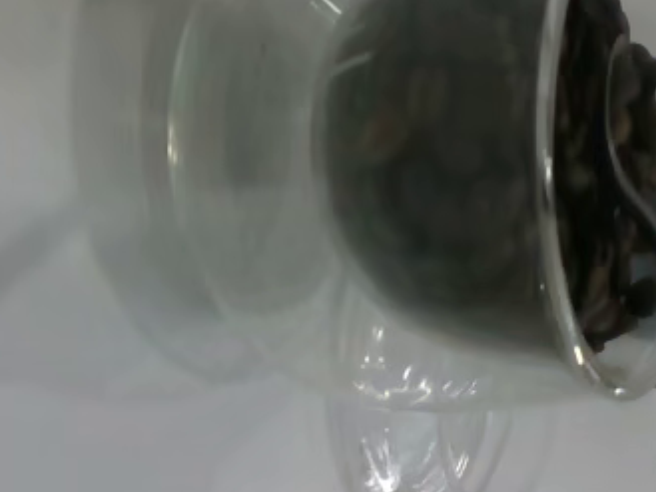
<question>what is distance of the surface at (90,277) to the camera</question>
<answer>around 0.216 m</answer>
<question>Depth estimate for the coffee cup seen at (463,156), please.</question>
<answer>around 0.183 m</answer>
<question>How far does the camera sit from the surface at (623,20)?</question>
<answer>around 0.221 m</answer>
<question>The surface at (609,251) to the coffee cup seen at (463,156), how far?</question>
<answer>around 0.047 m</answer>
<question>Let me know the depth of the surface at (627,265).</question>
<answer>around 0.223 m</answer>
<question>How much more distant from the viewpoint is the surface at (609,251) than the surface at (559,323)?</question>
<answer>around 0.032 m</answer>
